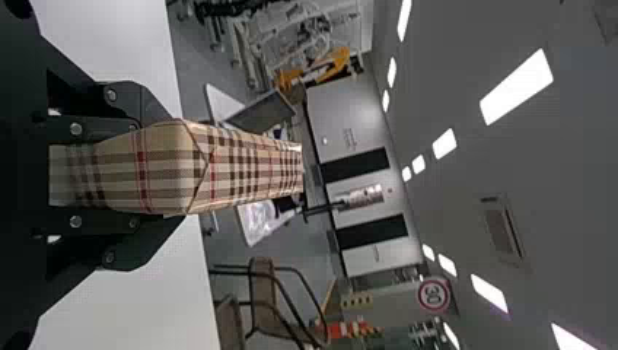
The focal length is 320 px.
- does the camera sit more than 20 m from the spot at [372, 69]
Answer yes or no.
- No
- Please tell me whether the spot at [108, 29] or the spot at [213, 113] is farther from the camera.
- The spot at [213, 113]
- What's the camera's distance to the spot at [487, 162]? Roughly is fine.
- 3.8 m
- Camera-to-spot at [317, 115] range? Roughly is fine.
- 9.7 m
- Please tell me the depth of the spot at [159, 59] as seen from the camera. Roughly is fine.
- 0.6 m
